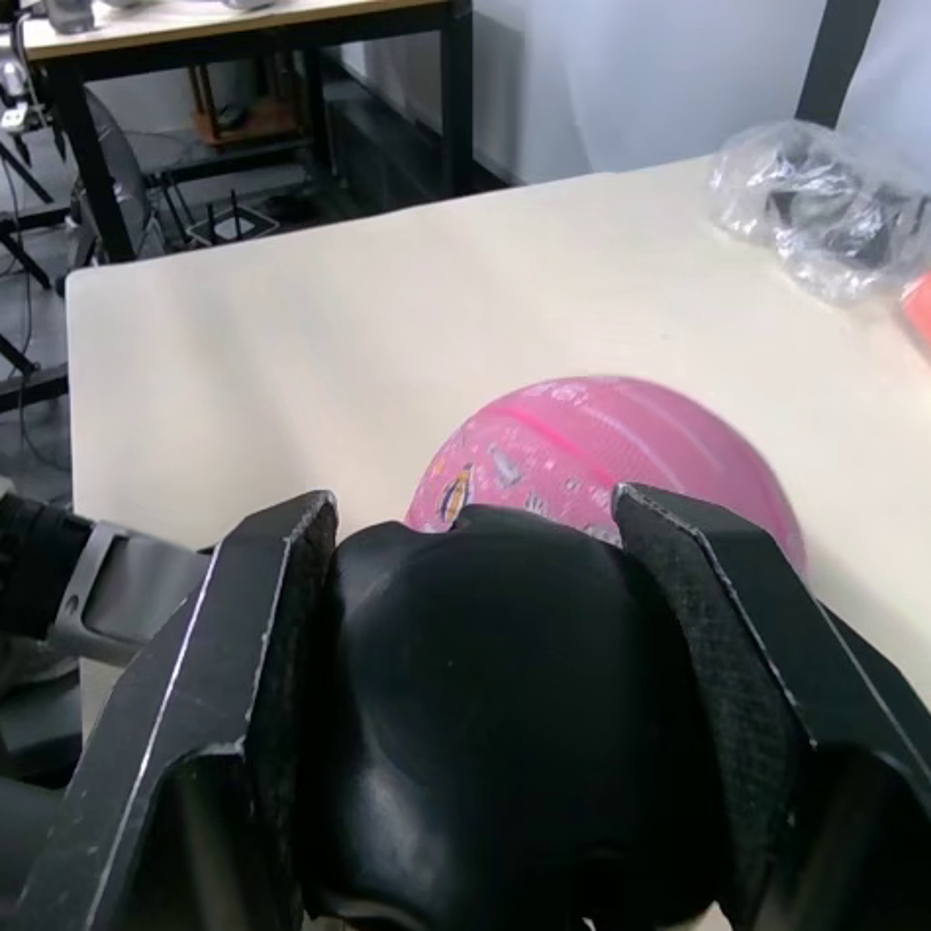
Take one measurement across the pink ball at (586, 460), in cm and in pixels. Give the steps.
True size: about 13.8 cm
Endpoints: (443, 446), (776, 480)
Apparent size = sqrt((776 - 443)^2 + (480 - 446)^2) = 335 px
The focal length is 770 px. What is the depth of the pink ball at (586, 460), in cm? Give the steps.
Distance = focal length * true size / apparent size = 770 * 13.8 / 335 = 31.7 cm
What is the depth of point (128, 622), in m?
0.340
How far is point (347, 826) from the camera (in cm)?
6.4
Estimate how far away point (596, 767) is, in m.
0.065
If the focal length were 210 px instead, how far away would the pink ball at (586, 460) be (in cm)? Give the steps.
Distance = focal length * true size / apparent size = 210 * 13.8 / 335 = 8.7 cm
